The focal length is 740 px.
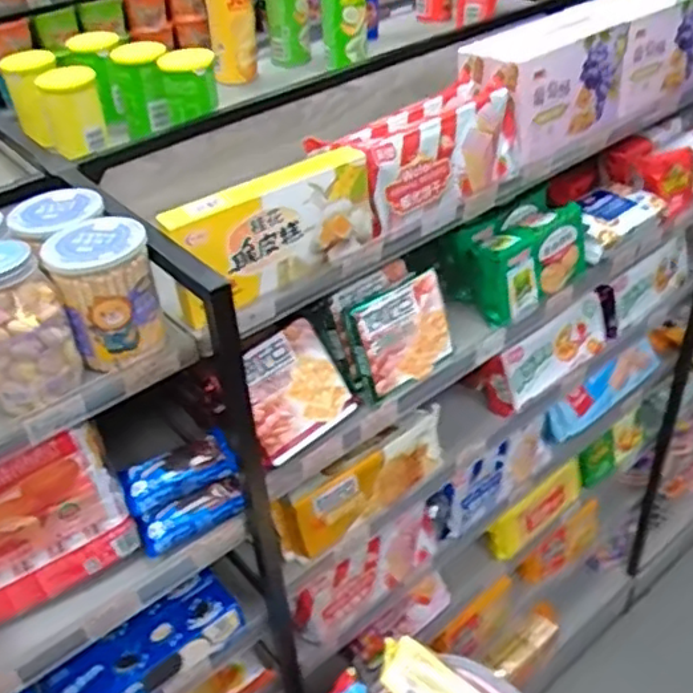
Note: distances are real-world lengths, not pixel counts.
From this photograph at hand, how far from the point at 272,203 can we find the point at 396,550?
547 mm

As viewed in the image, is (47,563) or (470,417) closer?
(47,563)

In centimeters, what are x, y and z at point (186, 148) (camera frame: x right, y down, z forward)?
(-19.7, -24.5, 89.4)

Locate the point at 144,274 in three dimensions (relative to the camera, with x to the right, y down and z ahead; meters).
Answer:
(-0.174, -0.062, 0.626)

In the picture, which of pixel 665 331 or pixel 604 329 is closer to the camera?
pixel 604 329

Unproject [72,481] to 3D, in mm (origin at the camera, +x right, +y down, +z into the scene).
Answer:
(-251, 123, 669)

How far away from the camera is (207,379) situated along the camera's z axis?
0.79m

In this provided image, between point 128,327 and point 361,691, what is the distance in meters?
0.54

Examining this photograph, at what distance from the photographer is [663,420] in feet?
4.81

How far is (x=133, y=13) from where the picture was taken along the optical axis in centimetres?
210.6

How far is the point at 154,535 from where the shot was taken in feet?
2.38

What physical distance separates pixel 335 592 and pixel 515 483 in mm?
359

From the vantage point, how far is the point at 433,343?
2.850 feet

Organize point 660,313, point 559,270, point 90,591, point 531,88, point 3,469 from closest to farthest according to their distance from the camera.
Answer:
point 3,469, point 90,591, point 531,88, point 559,270, point 660,313

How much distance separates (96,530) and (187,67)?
565mm

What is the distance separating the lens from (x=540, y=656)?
151.1 cm

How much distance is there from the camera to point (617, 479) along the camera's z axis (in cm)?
157.6

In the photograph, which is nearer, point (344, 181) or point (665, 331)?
point (344, 181)

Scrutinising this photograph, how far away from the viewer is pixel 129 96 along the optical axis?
96.1 cm

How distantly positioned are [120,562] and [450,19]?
111.3 cm

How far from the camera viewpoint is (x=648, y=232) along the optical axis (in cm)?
108.9

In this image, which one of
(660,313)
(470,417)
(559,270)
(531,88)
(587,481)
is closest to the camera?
(531,88)

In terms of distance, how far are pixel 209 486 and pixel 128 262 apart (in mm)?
260
